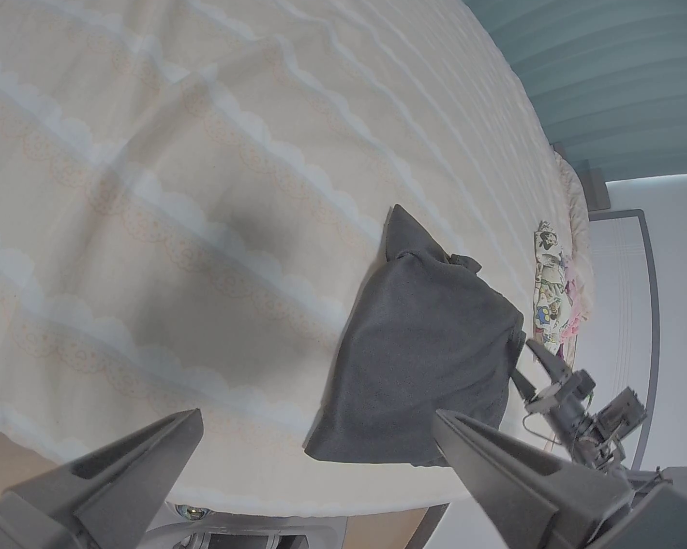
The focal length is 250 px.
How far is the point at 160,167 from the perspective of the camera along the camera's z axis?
0.363ft

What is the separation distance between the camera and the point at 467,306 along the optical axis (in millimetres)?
236

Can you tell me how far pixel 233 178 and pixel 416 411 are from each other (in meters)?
0.229

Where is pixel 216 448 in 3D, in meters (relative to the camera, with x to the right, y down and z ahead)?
(-0.074, 0.104, 0.116)

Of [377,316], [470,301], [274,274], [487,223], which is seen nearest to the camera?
[274,274]

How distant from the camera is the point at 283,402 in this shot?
14.4cm

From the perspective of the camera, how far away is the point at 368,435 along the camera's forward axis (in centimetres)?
16.7

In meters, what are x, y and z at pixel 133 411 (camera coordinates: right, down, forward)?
(-0.109, 0.072, 0.092)

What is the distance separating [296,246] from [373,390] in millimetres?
116

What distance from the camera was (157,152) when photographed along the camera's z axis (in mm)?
109

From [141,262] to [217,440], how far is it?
0.364ft

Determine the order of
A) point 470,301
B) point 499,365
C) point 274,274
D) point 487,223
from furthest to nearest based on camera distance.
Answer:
1. point 487,223
2. point 499,365
3. point 470,301
4. point 274,274

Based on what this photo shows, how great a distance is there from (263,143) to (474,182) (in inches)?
11.88

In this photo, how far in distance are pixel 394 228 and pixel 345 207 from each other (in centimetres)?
4.3

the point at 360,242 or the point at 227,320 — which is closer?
the point at 227,320

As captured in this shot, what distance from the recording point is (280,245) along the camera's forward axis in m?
0.153

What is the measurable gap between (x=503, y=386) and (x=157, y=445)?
16.47 inches

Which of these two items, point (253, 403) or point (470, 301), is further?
point (470, 301)

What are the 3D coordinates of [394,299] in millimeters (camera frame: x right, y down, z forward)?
(38, 19, 186)

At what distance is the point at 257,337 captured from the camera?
139mm

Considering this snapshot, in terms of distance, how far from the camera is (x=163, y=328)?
10.8 centimetres

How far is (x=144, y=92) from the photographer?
0.336ft

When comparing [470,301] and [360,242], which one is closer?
[360,242]
